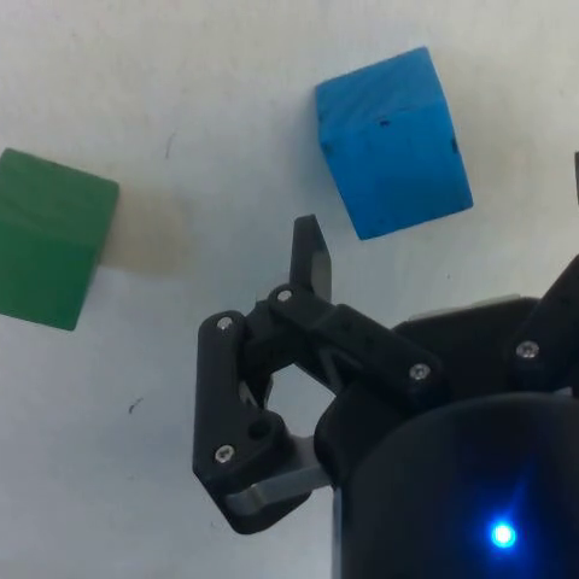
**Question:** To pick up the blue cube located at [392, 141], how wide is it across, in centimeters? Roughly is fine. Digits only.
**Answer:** 5

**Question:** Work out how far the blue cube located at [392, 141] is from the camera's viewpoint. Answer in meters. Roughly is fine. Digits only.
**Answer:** 0.27

